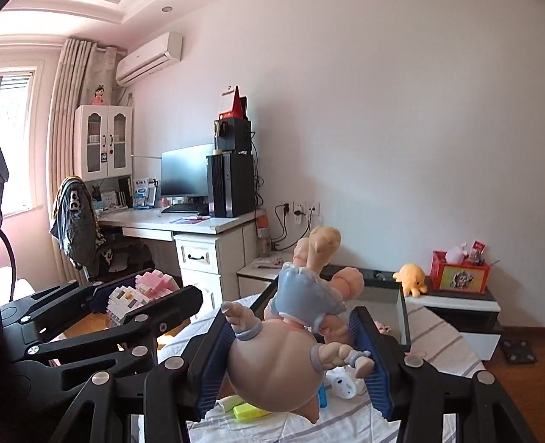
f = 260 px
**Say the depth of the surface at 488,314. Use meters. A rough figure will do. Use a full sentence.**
From the viewpoint of this photo, the surface at 488,314 is 0.9 m away.

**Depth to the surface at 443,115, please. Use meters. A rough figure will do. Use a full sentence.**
From where the picture was taken, the surface at 443,115 is about 1.2 m away.

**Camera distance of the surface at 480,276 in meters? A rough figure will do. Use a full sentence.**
The surface at 480,276 lies at roughly 1.1 m from the camera.

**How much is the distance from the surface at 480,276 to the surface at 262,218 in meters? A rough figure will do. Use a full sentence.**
In the real scene, the surface at 480,276 and the surface at 262,218 are separated by 1.4 m, point to point.

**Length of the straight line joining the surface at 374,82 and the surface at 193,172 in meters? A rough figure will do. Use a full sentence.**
The actual distance between the surface at 374,82 and the surface at 193,172 is close to 1.3 m.

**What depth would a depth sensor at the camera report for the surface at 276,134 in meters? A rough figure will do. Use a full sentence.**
The range from the camera to the surface at 276,134 is 1.6 m.

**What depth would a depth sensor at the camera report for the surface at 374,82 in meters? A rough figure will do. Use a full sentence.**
The surface at 374,82 appears at a camera distance of 1.3 m.

